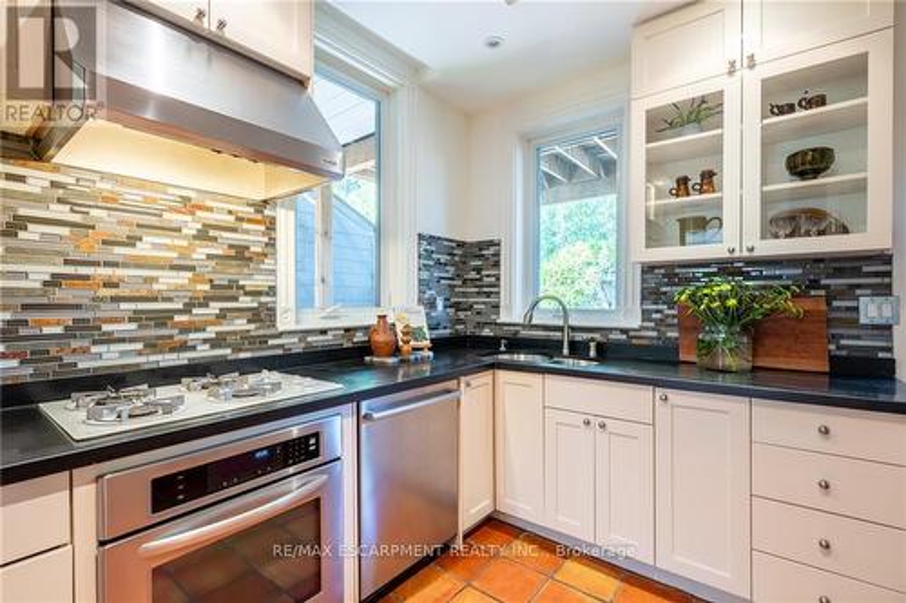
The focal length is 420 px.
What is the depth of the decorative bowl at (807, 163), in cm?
168.0
